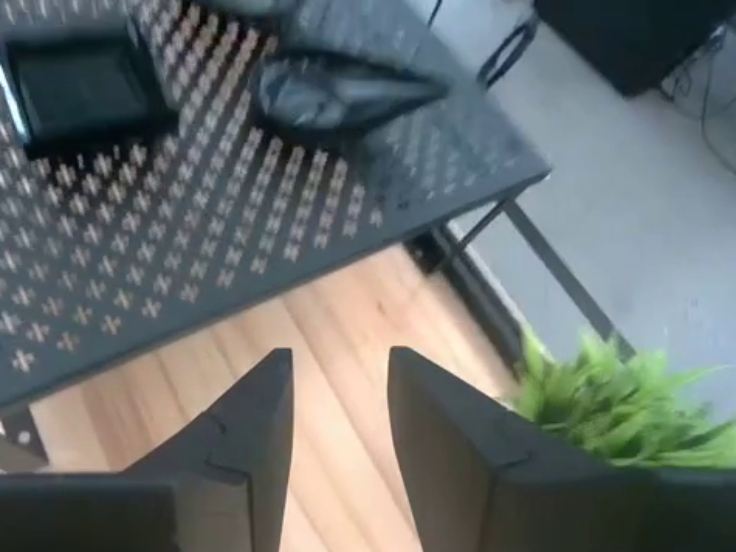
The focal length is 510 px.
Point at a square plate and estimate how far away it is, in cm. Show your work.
Location: (79, 78)
Edges: (6, 100), (157, 72)
Size in the image = sqrt((157 - 6)**2 + (100 - 72)**2) = 154 px
True size ~ 6.2 cm
Depth = focal length * true size / size in the image = 510 * 6.2 / 154 = 20.5 cm
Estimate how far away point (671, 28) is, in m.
1.853
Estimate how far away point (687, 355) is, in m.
1.509
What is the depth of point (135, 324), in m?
0.193
